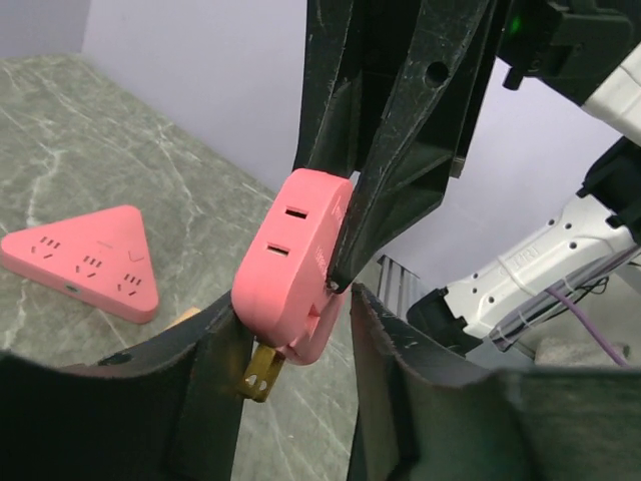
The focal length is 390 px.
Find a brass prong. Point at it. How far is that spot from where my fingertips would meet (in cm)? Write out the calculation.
Where the fingertips would meet: pixel (303, 289), depth ≈ 14.9 cm
Brass prong: pixel (263, 370), depth ≈ 11.9 cm
Forward = object depth - fingertip depth = 11.9 - 14.9 = -3.0 cm
Right of the fingertips ≈ -1.1 cm
Down from the fingertips ≈ 2.1 cm
Straight-line distance = √(forward² + right² + down²) = √((-3.0)² + (-1.1)² + 2.1²) = 3.8 cm
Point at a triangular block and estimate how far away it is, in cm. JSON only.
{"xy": [90, 256], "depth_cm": 39.2}
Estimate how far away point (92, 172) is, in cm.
52.7
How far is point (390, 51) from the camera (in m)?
0.141
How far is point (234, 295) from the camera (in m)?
0.108
